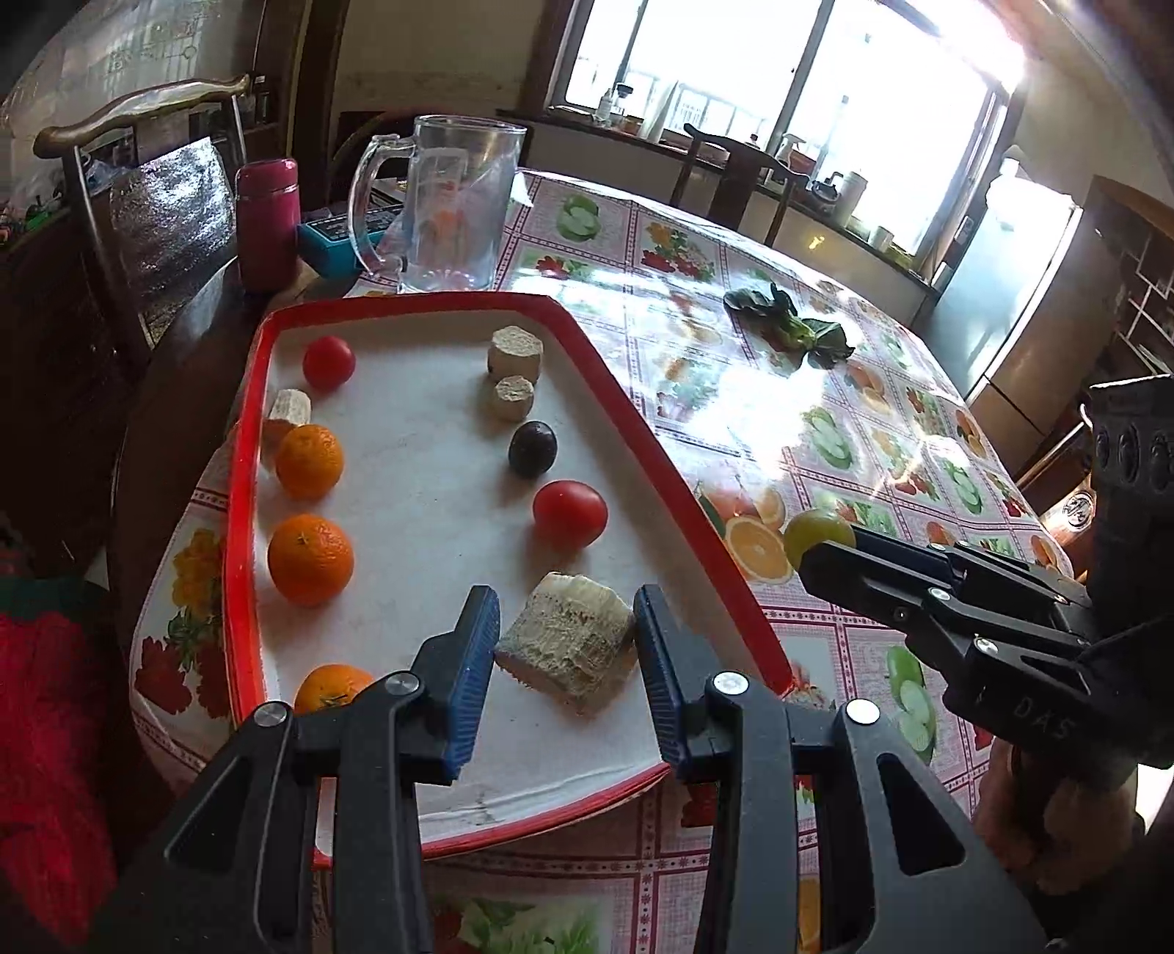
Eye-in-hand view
Were the maroon flask and the pale root chunk swapped, would the camera then see the pale root chunk to the left or right of the maroon flask? Answer in JSON.
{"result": "left"}
Stitching this image onto the left end of a panorama, would the red-rimmed tray at (246, 469) sit nearer the stitch line than the far edge? Answer in JSON.
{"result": "no"}
After rotating the picture a whole turn, is the pale root chunk on the left or right of the maroon flask? Answer in JSON.
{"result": "right"}
Is the red-rimmed tray at (246, 469) closer to the image's right edge than to its left edge? Answer in JSON.
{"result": "no"}
Which of the pale root chunk or the maroon flask would a ball rolled straight from the camera at constant speed hit first, if aimed at each in turn? Answer in JSON.
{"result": "the pale root chunk"}
